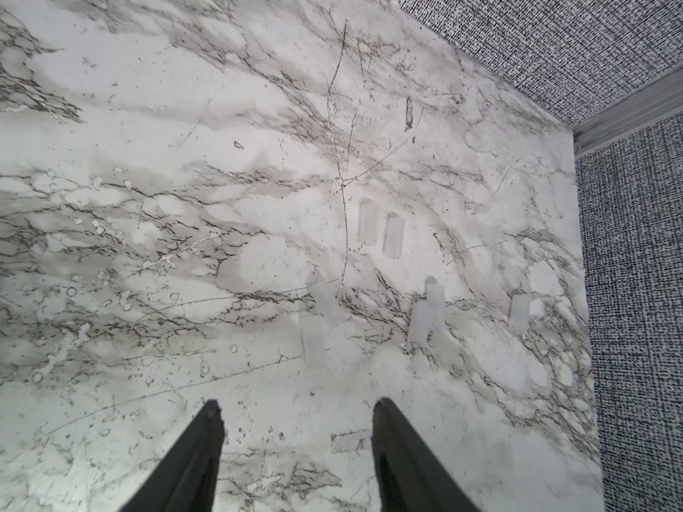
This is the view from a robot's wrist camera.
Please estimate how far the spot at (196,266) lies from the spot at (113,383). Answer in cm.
8.3 centimetres
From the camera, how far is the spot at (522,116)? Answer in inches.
17.9 inches
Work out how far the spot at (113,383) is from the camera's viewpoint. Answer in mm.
164 millimetres
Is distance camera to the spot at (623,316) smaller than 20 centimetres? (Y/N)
N
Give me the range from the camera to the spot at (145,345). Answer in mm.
177 millimetres
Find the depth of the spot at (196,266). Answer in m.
0.202 metres
